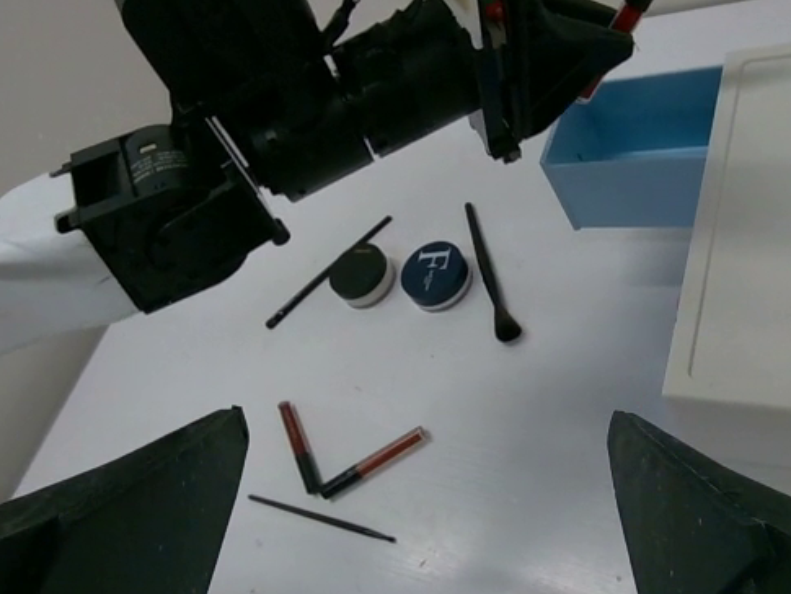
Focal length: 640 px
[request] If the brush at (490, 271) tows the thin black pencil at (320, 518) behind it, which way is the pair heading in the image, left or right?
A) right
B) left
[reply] A
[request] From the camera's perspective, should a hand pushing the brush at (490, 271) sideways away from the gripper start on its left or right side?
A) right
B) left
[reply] B
